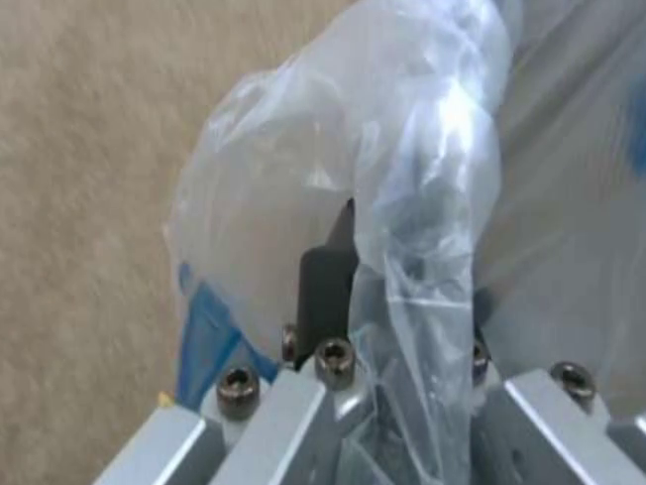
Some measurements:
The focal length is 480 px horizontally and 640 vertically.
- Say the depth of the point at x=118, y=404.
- Approx. 13.1 inches.
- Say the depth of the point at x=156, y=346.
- Approx. 13.6 inches.
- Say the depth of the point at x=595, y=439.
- Approx. 3.0 inches.
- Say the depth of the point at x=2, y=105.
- Approx. 15.5 inches.
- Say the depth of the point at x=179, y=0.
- Approx. 16.9 inches.
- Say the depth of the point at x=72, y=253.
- Approx. 14.3 inches.
